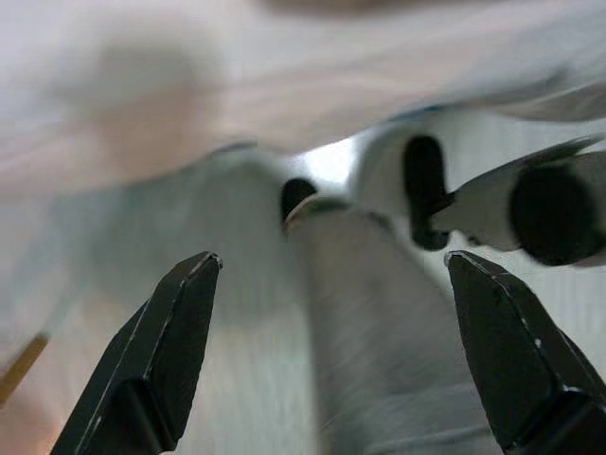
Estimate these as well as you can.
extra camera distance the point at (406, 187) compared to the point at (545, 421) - 55.9 centimetres
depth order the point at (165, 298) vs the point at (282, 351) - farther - The point at (282, 351)
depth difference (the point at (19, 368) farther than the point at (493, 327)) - 55.5 centimetres
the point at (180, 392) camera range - 7.9 centimetres
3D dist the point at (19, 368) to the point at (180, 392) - 75.0 centimetres
